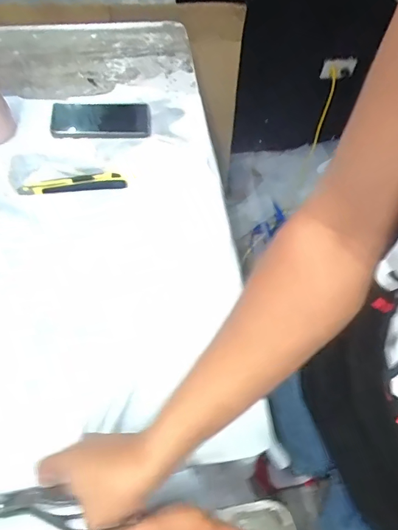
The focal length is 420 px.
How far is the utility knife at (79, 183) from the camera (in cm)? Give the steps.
Edge pixels: (17, 188), (126, 181)
Real size across the line of sight ≈ 17.4 cm
Size in the image = √((126 − 17)² + (188 − 181)²) = 109 px
Depth = focal length × real size / size in the image = 420 × 17.4 / 109 = 67.0 cm
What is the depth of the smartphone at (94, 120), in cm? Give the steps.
Edge pixels: (51, 120), (150, 120)
Real size across the line of sight ≈ 17.2 cm
Size in the image = 150 − 51 = 99 px
Depth = focal length × real size / size in the image = 420 × 17.2 / 99 = 73.0 cm
